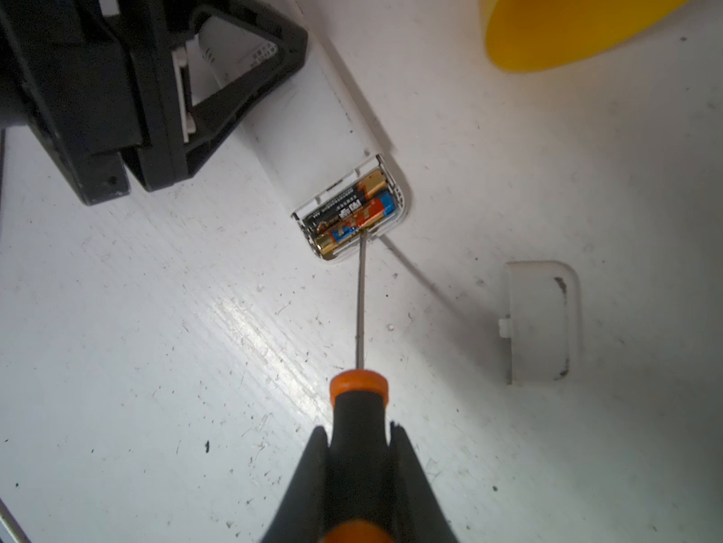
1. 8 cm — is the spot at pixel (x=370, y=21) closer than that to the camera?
Nope.
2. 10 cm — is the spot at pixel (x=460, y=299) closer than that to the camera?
Nope.
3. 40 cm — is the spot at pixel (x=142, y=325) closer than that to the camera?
Yep.
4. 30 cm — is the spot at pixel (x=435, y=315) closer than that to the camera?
Yep.
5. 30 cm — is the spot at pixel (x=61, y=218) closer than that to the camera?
Yep.
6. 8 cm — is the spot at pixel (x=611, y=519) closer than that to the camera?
Nope.
